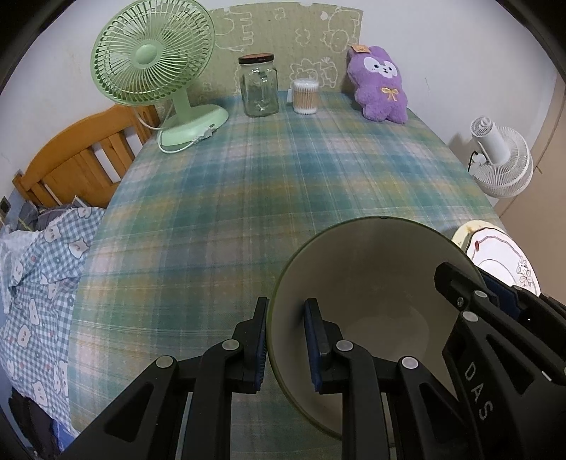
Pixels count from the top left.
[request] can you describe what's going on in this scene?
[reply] a black gripper is reaching over a table covered with a plaid cloth, with a big round beige bowl-like object right at its fingers. around the table there are a green fan, a glass jar, a small white tub, a plush toy and some plates. a wooden chair sits off to the left, with patterned fabric below it.
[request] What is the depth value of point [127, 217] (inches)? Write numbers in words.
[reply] ten inches
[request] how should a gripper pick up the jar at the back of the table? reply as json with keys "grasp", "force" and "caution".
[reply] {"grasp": "close around the sides of the glass body", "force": "gentle but firm", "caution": "glass can break, and don't lift by the lid in case it's loose"}
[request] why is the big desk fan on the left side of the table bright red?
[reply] it isn't red, that fan is light green.
